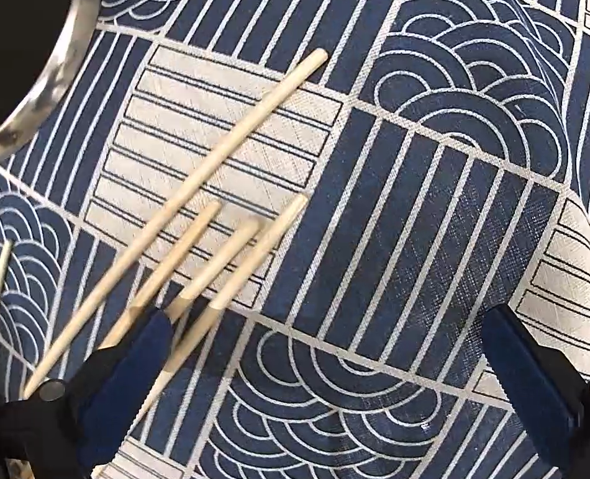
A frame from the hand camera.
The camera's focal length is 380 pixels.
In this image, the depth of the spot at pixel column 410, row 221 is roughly 11 cm.
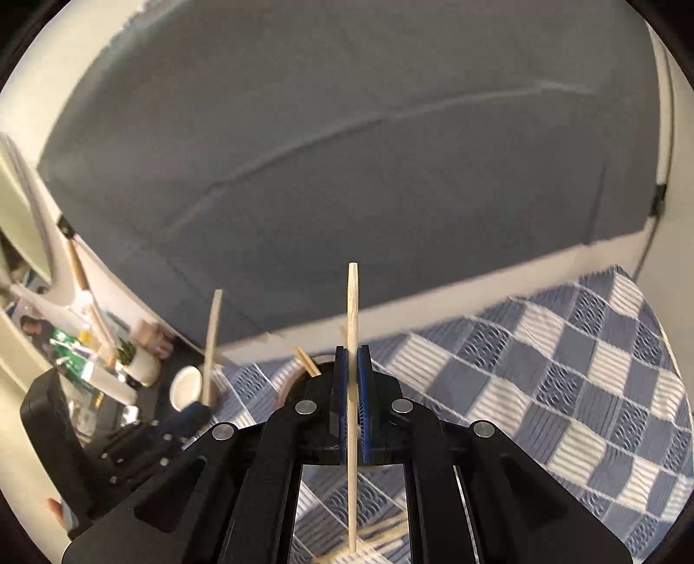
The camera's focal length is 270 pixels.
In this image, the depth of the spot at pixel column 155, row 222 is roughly 33 cm.
